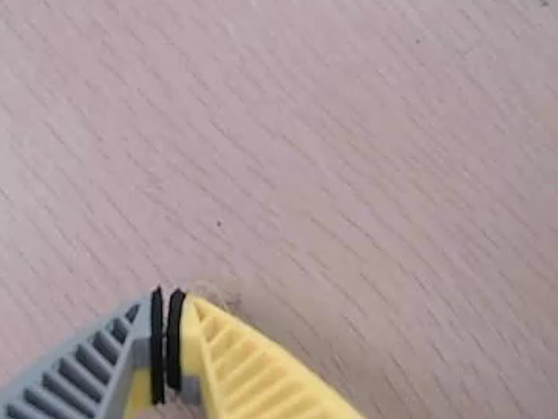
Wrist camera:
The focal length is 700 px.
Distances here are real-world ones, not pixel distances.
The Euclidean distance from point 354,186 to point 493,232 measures 28 millimetres.
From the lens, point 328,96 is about 142 millimetres away.
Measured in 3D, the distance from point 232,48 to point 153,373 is 66 millimetres.
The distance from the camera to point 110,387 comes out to 100 millimetres.
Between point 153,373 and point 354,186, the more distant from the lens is point 354,186.
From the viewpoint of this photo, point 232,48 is 141 millimetres away.
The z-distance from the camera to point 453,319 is 142 millimetres.
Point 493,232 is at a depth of 144 millimetres.
